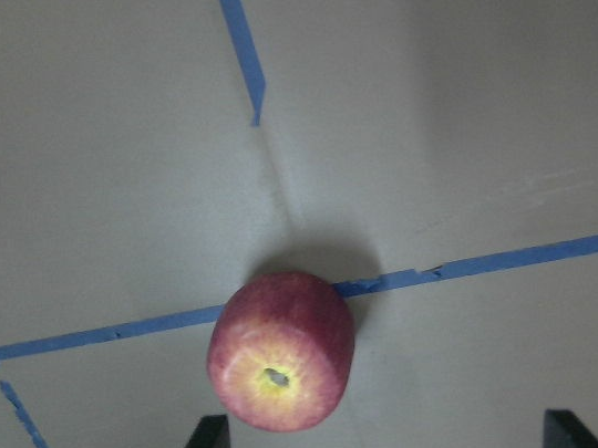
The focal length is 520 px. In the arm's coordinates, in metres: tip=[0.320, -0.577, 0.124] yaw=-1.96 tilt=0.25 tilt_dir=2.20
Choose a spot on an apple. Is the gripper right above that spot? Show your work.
Apple: at (280, 350)
Going straight down, the gripper lands at: (398, 270)
Offset right in the image ≈ -0.051 m
Offset up in the image ≈ -0.018 m
Image right, in the arm's axes = (cos(yaw), sin(yaw)) = (cos(-1.96), sin(-1.96)) = (-0.379, -0.925)
Image up, in the arm's axes = (-sin(yaw), cos(yaw)) = (0.925, -0.379)
Move = offset right * image right + offset up * image up = -0.051 * (-0.379, -0.925) + (-0.018) * (0.925, -0.379) = (0.003, 0.054) m
Target = tip + move = (0.320, -0.577) + (0.003, 0.054) = (0.323, -0.523) m
Length of the move = sqrt(0.003^2 + 0.054^2) = 0.054 m
Lined up (within 0.02 m)? 0.054 >= 0.02, so no
